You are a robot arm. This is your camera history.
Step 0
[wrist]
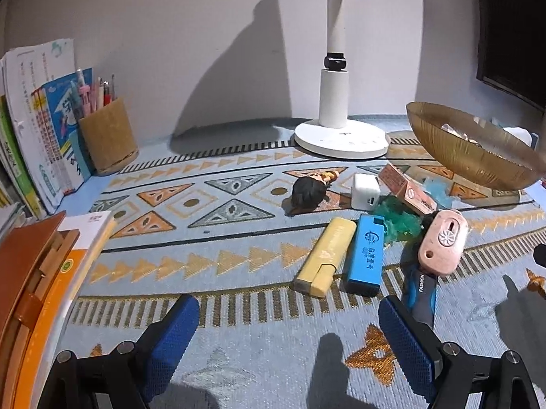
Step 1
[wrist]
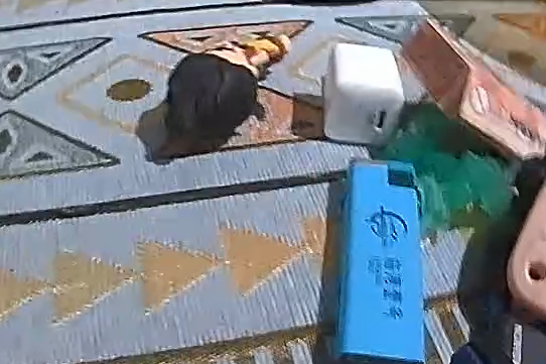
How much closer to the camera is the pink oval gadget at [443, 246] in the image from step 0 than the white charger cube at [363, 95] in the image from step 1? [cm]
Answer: 5.6
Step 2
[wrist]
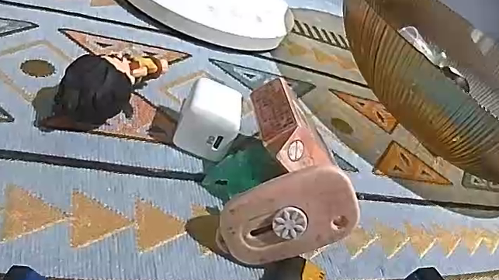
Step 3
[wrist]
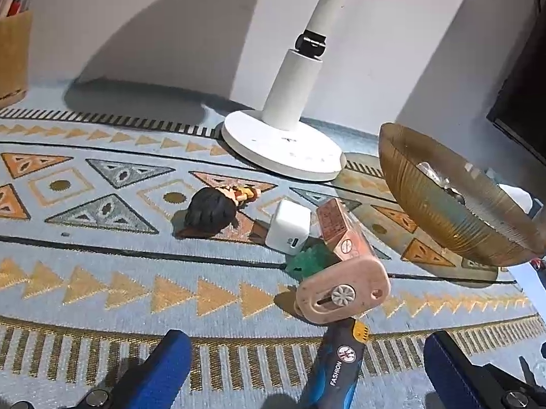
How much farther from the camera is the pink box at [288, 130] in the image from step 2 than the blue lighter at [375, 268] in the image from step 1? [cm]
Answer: 3.7
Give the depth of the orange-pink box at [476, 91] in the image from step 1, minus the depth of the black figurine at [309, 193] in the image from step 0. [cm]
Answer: -3.3
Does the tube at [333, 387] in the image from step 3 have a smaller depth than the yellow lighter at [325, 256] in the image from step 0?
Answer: Yes
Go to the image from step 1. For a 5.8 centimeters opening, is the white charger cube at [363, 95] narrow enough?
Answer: Yes
